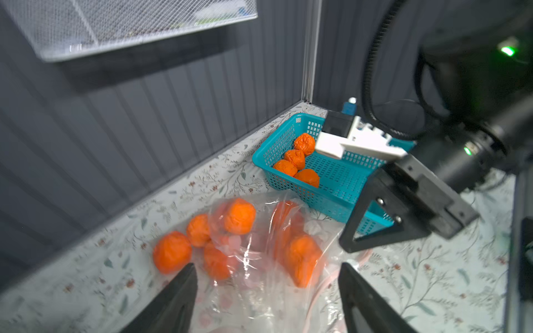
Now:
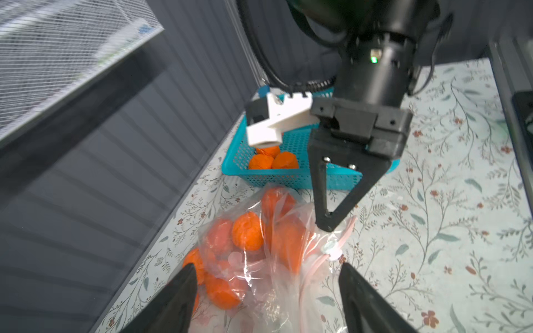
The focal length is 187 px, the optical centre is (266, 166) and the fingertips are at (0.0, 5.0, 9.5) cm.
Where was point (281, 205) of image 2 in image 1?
[293, 213]
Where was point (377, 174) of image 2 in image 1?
[413, 235]
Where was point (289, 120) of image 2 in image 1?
[360, 149]
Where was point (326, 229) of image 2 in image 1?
[347, 250]
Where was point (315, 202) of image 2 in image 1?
[348, 225]
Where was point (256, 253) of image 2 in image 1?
[256, 244]
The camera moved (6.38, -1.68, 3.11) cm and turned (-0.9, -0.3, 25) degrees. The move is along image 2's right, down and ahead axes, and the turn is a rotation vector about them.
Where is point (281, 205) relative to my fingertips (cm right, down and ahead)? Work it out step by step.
Same point in image 1: (293, 213)
Lens distortion: small
With the camera's turn undone = (293, 213) rotated by (0.9, 0.3, -25) degrees = (311, 194)
Parallax in x = 311 - 281 = 30 px
Pixels from centre = 311 - 266 = 45 px
Depth = (focal length × move right - pixels from centre × move ahead) / parallax = (187 × 6.38 - 45 × 3.11) / 30 = (1193.06 - 139.95) / 30 = 1053.11 / 30 = 35.1 cm
Right of the camera ≈ 2.7 cm
Down from the camera ≈ 6.9 cm
Offset = (right, down, depth) - fingertips = (2.7, 6.9, 35.1) - (0.0, 5.0, 9.5) = (2.7, 1.9, 25.6) cm
Would the fingertips close on that exact spot? no
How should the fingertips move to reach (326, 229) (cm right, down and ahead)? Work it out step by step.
Same point in image 1: (347, 250)
Lens distortion: small
With the camera's turn undone = (347, 250) rotated by (0.9, 0.3, -25) degrees = (375, 205)
Parallax in x = 375 - 326 = 49 px
Pixels from centre = 375 - 266 = 109 px
Depth = (focal length × move right - pixels from centre × move ahead) / parallax = (187 × 6.38 - 109 × 3.11) / 49 = (1193.06 - 338.99) / 49 = 854.07 / 49 = 17.4 cm
Right of the camera ≈ 5.6 cm
Down from the camera ≈ 5.5 cm
Offset = (right, down, depth) - fingertips = (5.6, 5.5, 17.4) - (0.0, 5.0, 9.5) = (5.6, 0.5, 7.9) cm
Would the fingertips close on that exact spot? no
